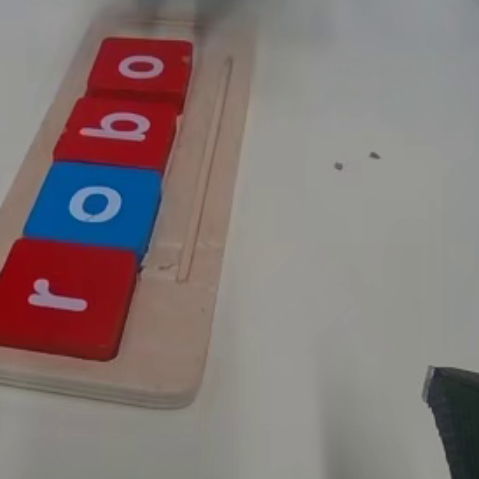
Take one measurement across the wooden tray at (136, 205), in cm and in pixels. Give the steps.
True span ≈ 6.5 cm
Edges: (12, 185), (227, 221)
Apparent span = sqrt((227 - 12)^2 + (221 - 185)^2) = 218 px
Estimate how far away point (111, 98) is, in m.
0.225
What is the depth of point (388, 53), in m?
0.255
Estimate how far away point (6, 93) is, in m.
0.237
